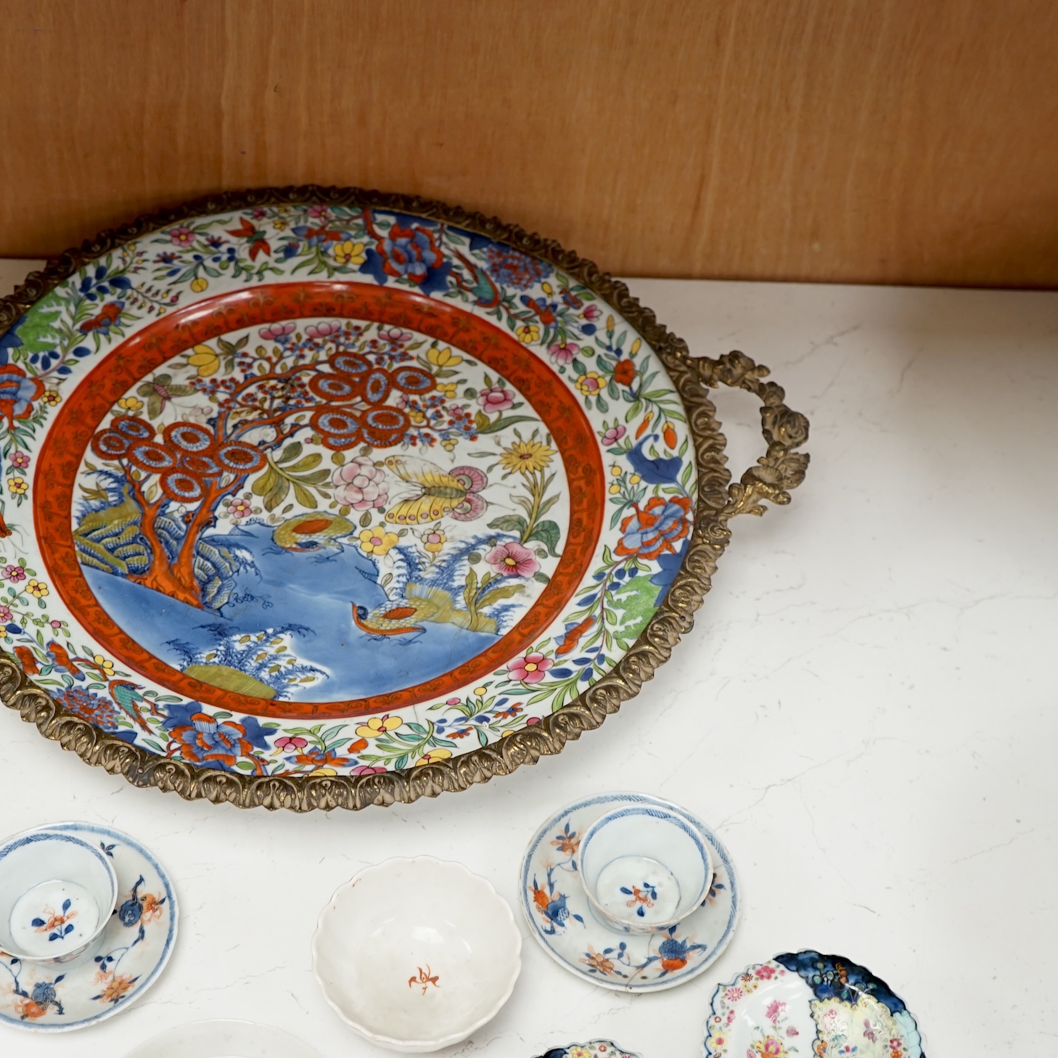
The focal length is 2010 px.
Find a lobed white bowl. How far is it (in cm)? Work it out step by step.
Position in the image: (416, 953)
Opposite edges: (312, 956), (521, 951)
Size in the image = √((521 − 312)² + (956 − 951)²) = 209 px
Actual size ≈ 10.1 cm
Depth = focal length × actual size ÷ size in the image = 2010 × 10.1 ÷ 209 = 97.1 cm
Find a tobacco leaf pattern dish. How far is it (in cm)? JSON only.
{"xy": [312, 495], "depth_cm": 110.0}
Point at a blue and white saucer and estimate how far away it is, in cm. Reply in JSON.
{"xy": [83, 971], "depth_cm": 95.9}
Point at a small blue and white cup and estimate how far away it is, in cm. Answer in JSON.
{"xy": [46, 895], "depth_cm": 97.8}
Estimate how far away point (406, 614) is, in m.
1.049
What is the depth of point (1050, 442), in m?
1.163
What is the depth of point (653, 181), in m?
1.180
